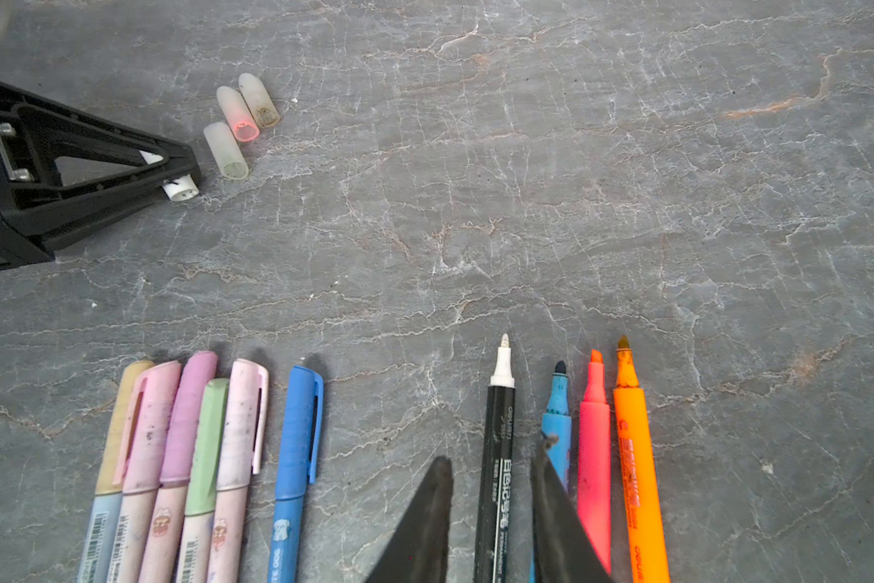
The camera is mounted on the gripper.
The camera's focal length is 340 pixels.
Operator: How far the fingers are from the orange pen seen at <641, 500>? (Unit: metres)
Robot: 0.104
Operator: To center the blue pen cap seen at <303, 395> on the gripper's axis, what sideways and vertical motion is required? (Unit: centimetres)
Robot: 9.5 to the left, 3.9 down
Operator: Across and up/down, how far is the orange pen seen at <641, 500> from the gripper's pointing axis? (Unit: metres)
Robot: 0.072 to the right, 0.065 down
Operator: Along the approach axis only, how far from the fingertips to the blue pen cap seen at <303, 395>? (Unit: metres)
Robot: 0.071
